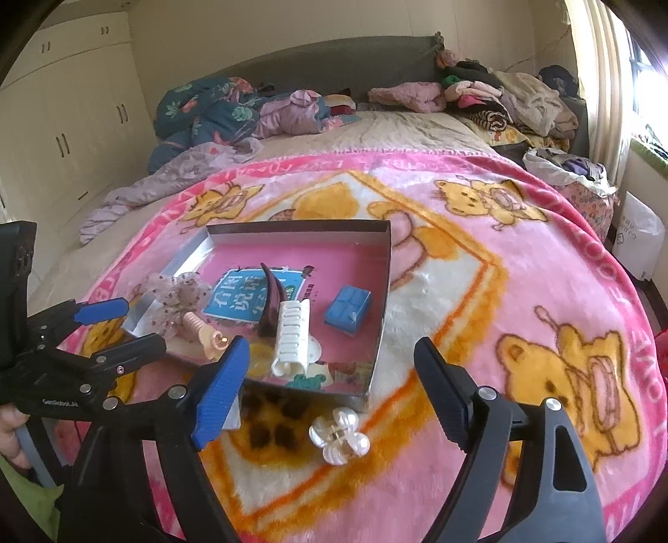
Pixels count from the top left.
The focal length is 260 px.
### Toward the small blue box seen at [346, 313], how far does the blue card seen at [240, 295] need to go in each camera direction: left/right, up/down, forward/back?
12.7 centimetres right, then 1.0 centimetres down, then 7.6 centimetres back

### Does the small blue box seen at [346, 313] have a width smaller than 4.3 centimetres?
yes

